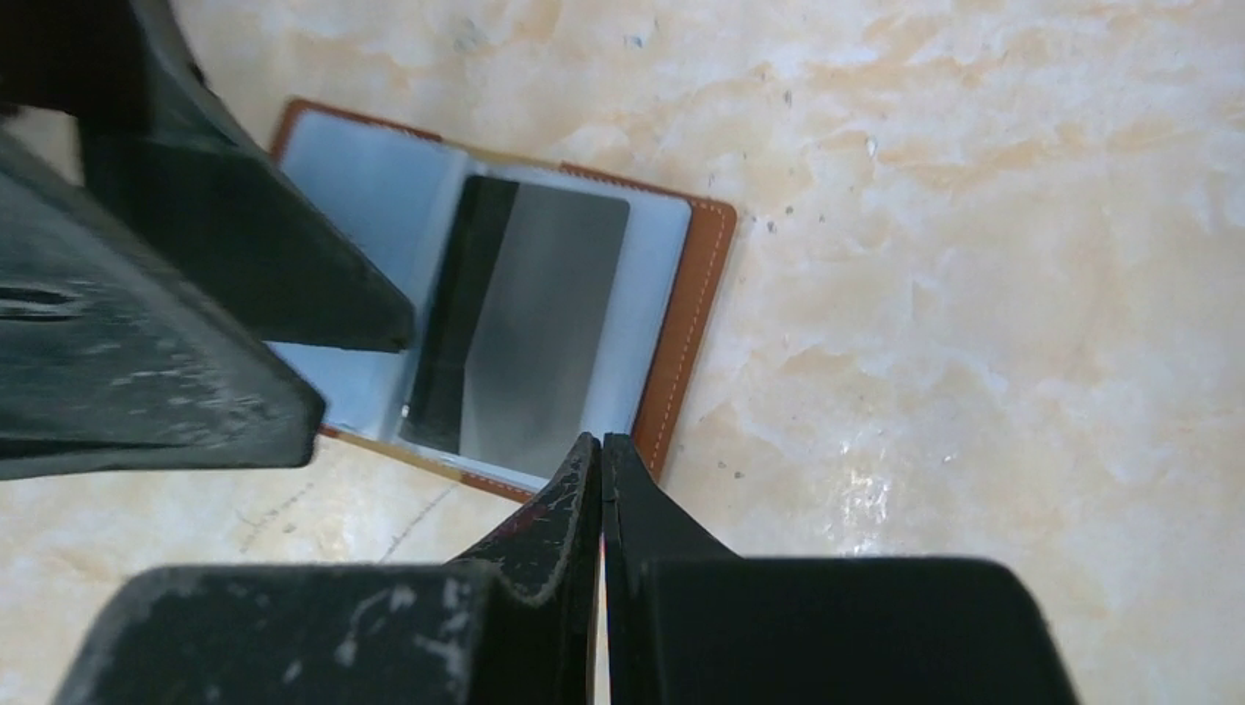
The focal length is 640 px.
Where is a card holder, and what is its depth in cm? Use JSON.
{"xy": [676, 231], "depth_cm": 18.9}
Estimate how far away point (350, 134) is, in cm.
20.6
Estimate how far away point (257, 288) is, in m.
0.157
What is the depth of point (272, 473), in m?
0.207
